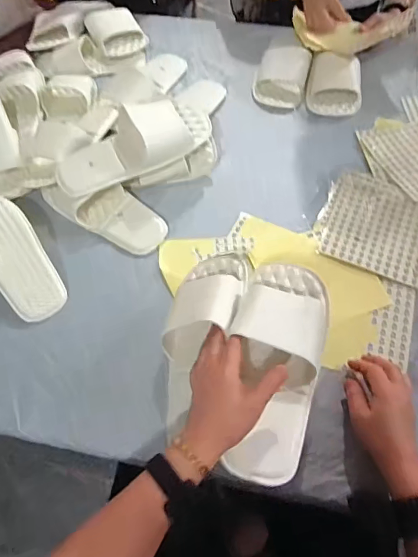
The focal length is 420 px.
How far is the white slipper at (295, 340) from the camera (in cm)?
50.9
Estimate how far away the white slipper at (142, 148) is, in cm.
69.2
